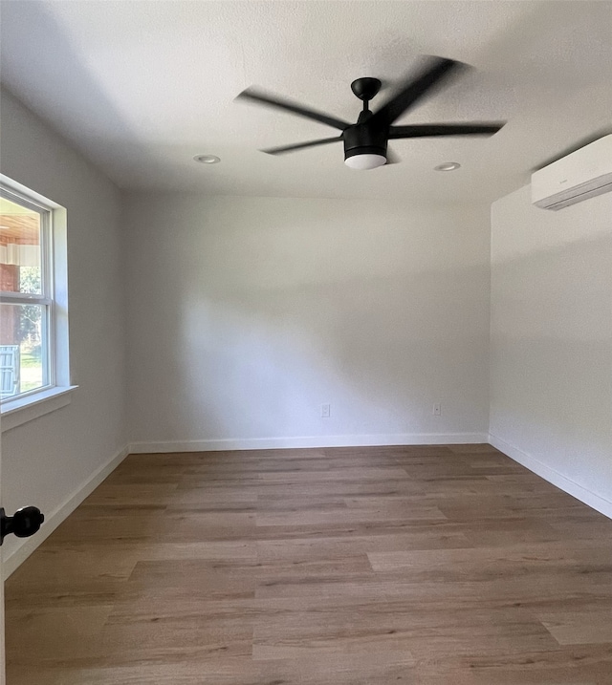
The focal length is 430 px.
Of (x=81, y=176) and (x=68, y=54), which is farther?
(x=81, y=176)

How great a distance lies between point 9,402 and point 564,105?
337 cm

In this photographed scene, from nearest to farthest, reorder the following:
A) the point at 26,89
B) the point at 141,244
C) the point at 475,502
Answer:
the point at 26,89
the point at 475,502
the point at 141,244

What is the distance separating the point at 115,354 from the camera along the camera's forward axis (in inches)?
146

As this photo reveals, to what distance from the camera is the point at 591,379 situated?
2928mm

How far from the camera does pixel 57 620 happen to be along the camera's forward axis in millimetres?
1864

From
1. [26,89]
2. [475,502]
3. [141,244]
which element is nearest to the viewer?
[26,89]

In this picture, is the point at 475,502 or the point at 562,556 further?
the point at 475,502

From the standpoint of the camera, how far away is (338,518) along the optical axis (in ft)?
9.06

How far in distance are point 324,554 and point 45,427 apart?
1.78m

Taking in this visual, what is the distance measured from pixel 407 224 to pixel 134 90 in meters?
2.77

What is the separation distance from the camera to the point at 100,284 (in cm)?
338

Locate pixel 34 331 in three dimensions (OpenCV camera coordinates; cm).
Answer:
(-169, -7, 266)

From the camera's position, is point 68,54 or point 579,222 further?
point 579,222

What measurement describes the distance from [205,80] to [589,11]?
1.60 metres

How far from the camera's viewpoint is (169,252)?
398cm

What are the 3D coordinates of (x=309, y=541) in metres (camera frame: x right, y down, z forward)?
(0.02, 1.16, 2.48)

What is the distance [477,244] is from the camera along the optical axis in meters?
4.24

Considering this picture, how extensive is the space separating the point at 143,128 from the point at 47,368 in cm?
163

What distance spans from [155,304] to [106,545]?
2.18m

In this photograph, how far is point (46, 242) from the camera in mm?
2748

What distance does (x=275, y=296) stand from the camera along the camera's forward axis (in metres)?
4.08

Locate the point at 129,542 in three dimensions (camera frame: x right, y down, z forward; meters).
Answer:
(-1.03, 1.16, 2.48)
